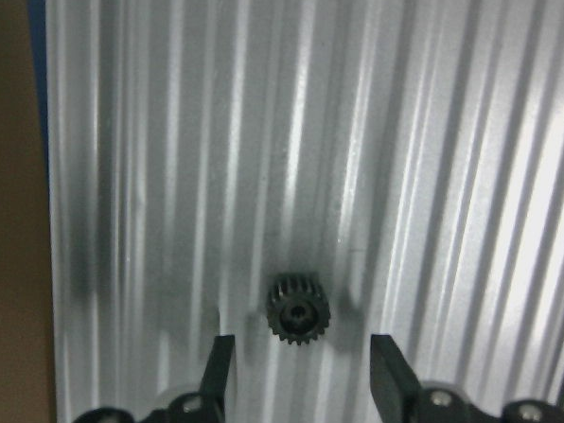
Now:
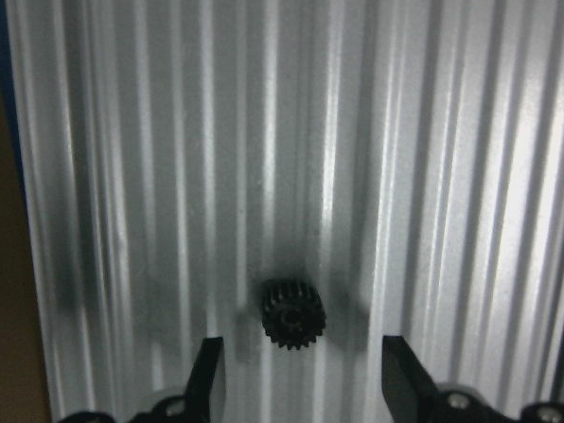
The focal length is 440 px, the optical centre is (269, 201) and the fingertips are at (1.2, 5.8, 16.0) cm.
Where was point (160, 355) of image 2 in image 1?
[167, 351]
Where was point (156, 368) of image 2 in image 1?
[163, 364]
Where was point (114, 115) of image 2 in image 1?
[144, 70]
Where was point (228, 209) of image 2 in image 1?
[250, 175]
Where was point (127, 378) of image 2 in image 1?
[133, 375]
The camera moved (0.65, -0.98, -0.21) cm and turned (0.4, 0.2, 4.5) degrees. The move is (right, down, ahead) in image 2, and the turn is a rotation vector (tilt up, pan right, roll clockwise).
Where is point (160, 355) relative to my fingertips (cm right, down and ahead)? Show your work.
Match in image 1: (167, 351)
Lens distortion: small
Corrected for the turn = (167, 351) rotated by (-0.4, -0.2, -4.5) degrees = (177, 362)
Parallax in x = 177 - 160 = 17 px
Pixels from centre = 177 - 269 = -92 px
Depth = (focal length × move right - pixels from centre × move ahead) / parallax = (440 × 0.65 - (-92) × (-0.21)) / 17 = (286 - 19.32) / 17 = 266.68 / 17 = 15.7 cm
Right of the camera = (x - centre x) × depth / focal length = (160 - 269) × 15.7 / 440 = -3.9 cm
Down from the camera = (y - centre y) × depth / focal length = (355 - 201) × 15.7 / 440 = 5.5 cm
From the fingertips = (right, down, depth) - fingertips = (-3.9, 5.5, 15.7) - (1.2, 5.8, 16.0) = (-5.1, -0.3, -0.3) cm
Is that point where the fingertips would close? no
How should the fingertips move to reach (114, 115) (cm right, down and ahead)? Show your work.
Match in image 1: (144, 70)
Lens distortion: small
Corrected for the turn = (144, 70) rotated by (-0.4, -0.2, -4.5) degrees = (133, 83)
Parallax in y = 83 - 115 = -32 px
Pixels from centre = 83 - 201 = -118 px
Depth = (focal length × move down - pixels from centre × move ahead) / parallax = (440 × (-0.98) - (-118) × (-0.21)) / (-32) = (-431.2 - 24.78) / (-32) = -455.98 / (-32) = 14.2 cm
Right of the camera = (x - centre x) × depth / focal length = (114 - 269) × 14.2 / 440 = -5.0 cm
Down from the camera = (y - centre y) × depth / focal length = (115 - 201) × 14.2 / 440 = -2.8 cm
From the fingertips = (right, down, depth) - fingertips = (-5.0, -2.8, 14.2) - (1.2, 5.8, 16.0) = (-6.2, -8.6, -1.8) cm
Is that point where the fingertips would close? no
